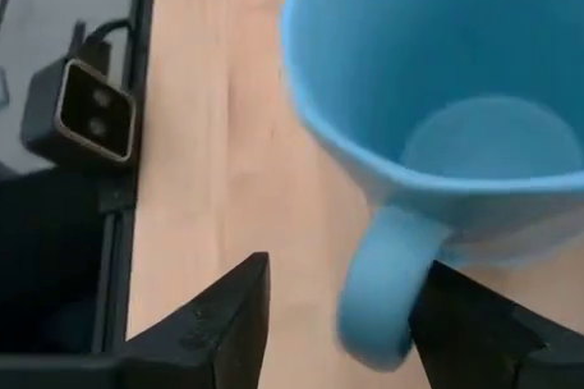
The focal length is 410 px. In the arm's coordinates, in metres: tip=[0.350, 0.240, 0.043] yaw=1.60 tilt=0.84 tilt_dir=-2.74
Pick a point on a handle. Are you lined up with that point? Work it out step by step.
Handle: at (380, 292)
Spot straight below the gripper: (384, 296)
Error right in the image ≈ 0.017 m
Error up in the image ≈ -0.012 m
Image right, in the arm's axes = (cos(yaw), sin(yaw)) = (cos(1.60), sin(1.60)) = (-0.029, 1.000)
Image up, in the arm's axes = (-sin(yaw), cos(yaw)) = (-1.000, -0.029)
Move = error right × image right + error up × image up = 0.017 × (-0.029, 1.000) + (-0.012) × (-1.000, -0.029) = (0.012, 0.017) m
Target = tip + move = (0.350, 0.240) + (0.012, 0.017) = (0.362, 0.257) m
Length of the move = √(0.012² + 0.017²) = 0.021 m
Lined up (within 0.02 m)? 0.021 ≥ 0.02, so no
